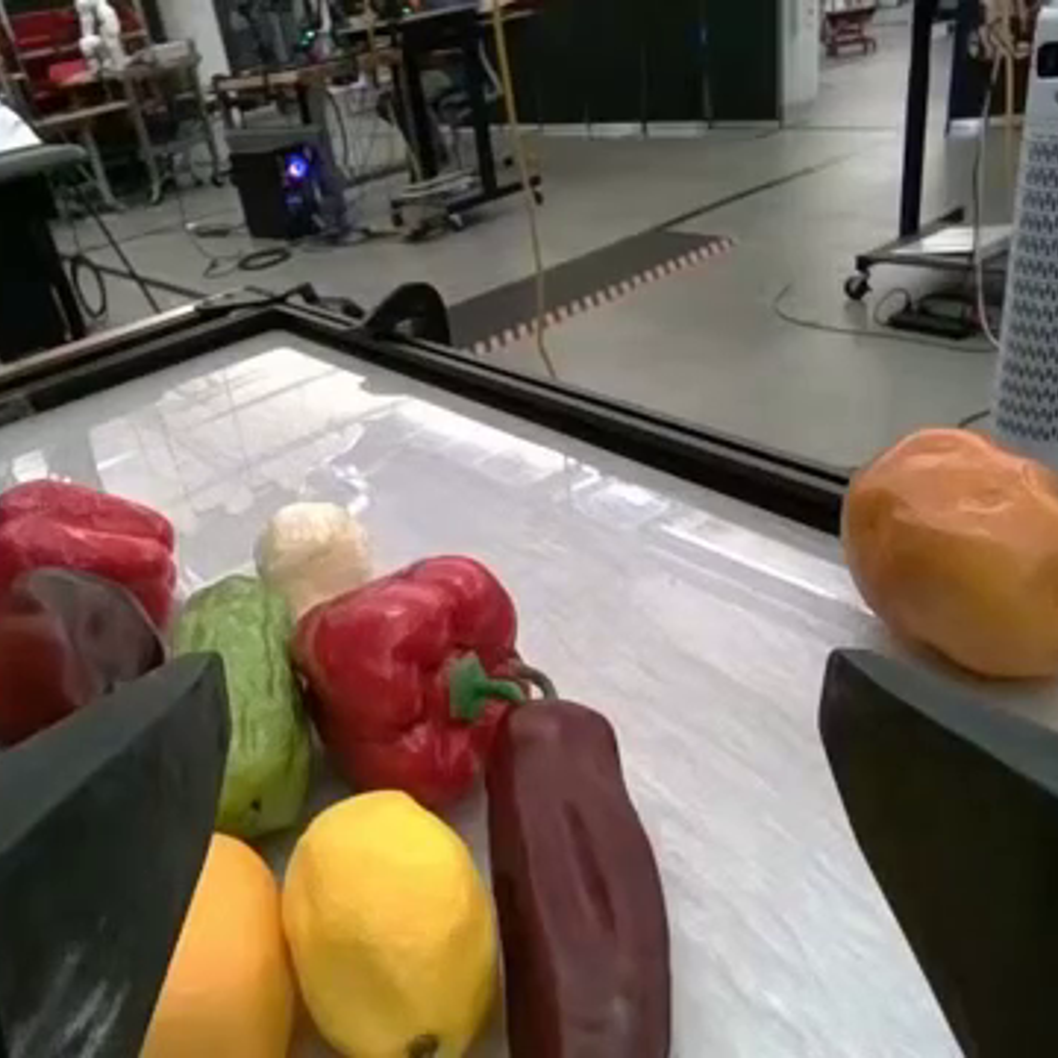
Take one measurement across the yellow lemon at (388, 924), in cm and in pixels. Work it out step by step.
Physical span ≈ 4.8 cm
Endpoints: (286, 924), (492, 924)
Span in pixels = 492 − 286 = 206 px
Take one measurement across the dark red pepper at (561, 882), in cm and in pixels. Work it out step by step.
Physical span ≈ 3.9 cm
Endpoints: (496, 889), (657, 872)
Span in pixels = √((657 − 496)² + (889 − 872)²) = 162 px
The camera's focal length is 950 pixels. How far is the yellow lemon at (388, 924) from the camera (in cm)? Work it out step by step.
Distance = focal length × physical span / span in pixels = 950 × 4.8 / 206 = 22.1 cm
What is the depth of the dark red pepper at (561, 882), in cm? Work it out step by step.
Distance = focal length × physical span / span in pixels = 950 × 3.9 / 162 = 22.9 cm
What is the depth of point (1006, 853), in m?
0.076
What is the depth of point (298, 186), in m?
4.650
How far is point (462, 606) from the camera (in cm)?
29.5
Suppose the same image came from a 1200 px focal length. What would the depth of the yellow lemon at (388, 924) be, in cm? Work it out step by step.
Distance = focal length × physical span / span in pixels = 1200 × 4.8 / 206 = 28.0 cm
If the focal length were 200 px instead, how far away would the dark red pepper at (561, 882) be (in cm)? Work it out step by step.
Distance = focal length × physical span / span in pixels = 200 × 3.9 / 162 = 4.8 cm
